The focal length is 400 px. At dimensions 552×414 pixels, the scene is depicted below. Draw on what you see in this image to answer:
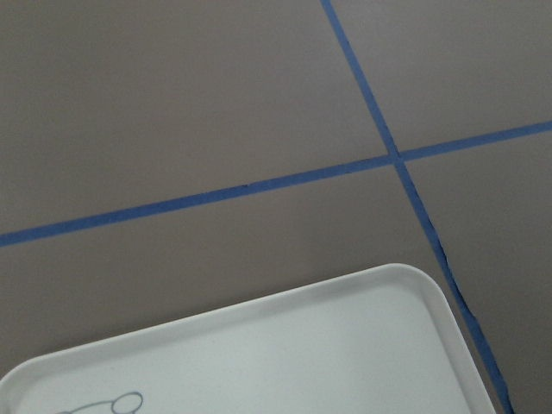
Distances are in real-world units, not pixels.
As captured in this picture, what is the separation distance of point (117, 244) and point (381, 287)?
200 mm

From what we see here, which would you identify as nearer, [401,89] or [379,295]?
[379,295]

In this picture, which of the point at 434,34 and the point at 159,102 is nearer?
the point at 159,102

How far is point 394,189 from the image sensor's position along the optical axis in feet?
1.11

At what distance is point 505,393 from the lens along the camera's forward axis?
0.28m

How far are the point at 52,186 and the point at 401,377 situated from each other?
29.5cm

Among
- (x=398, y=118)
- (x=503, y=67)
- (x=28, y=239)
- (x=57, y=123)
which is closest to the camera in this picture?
(x=28, y=239)

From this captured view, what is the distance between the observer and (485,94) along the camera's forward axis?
389 millimetres

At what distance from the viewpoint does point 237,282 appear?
0.30 m

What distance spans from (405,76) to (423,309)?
0.22 m

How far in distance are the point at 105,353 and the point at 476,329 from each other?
26.4 cm

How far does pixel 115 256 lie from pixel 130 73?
17.0 centimetres

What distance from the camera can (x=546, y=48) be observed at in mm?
422

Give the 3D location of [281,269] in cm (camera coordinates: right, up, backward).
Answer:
(0.4, -4.5, -30.2)

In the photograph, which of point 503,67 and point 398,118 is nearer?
point 398,118

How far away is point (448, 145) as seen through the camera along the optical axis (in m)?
0.36

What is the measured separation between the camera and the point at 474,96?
387 millimetres

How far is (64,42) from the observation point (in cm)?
36.8

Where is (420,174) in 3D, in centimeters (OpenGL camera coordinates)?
(12.4, 3.0, -34.6)

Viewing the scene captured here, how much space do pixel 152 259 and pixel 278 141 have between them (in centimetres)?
14.3

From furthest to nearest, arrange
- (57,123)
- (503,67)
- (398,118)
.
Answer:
(503,67)
(398,118)
(57,123)

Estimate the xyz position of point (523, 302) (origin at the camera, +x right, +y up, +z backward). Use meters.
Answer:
(0.191, -0.072, -0.309)

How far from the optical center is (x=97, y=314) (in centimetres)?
27.8
